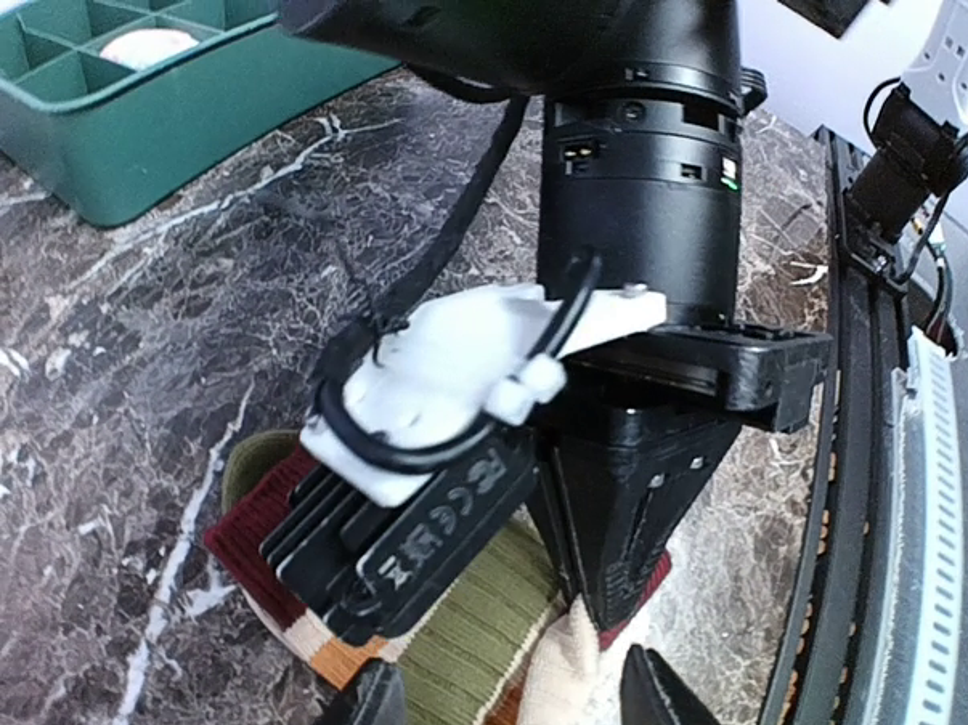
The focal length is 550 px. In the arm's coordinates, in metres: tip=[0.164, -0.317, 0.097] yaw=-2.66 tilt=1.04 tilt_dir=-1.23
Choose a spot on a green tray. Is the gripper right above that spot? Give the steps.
Green tray: at (108, 135)
Spot straight below the gripper: (453, 695)
Gap right in the picture ≈ -0.178 m
Gap up in the picture ≈ 0.195 m
Picture right, in the arm's axes = (cos(yaw), sin(yaw)) = (cos(-2.66), sin(-2.66)) = (-0.886, -0.463)
Picture up, in the arm's axes = (-sin(yaw), cos(yaw)) = (0.463, -0.886)
Move = gap right × picture right + gap up × picture up = -0.178 × (-0.886, -0.463) + 0.195 × (0.463, -0.886) = (0.248, -0.090) m
Goal = tip + move = (0.164, -0.317) + (0.248, -0.090) = (0.412, -0.407) m
Length of the move = √(0.248² + (-0.090)²) = 0.264 m
Lined up (within 0.02 m)? 0.264 ≥ 0.02, so no
